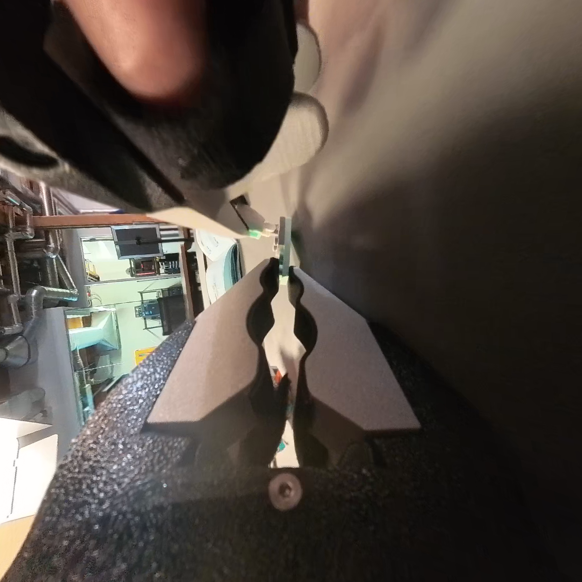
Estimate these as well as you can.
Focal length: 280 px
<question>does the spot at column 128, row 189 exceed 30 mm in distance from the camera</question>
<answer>yes</answer>
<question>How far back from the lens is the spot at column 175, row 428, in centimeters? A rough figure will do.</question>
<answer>6 cm</answer>
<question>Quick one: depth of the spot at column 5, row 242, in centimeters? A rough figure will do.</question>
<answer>400 cm</answer>
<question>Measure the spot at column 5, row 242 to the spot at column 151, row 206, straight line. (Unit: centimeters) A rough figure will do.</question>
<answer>578 cm</answer>
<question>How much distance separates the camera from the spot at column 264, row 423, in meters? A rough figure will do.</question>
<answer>0.11 m</answer>
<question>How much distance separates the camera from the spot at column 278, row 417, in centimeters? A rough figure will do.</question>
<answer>17 cm</answer>
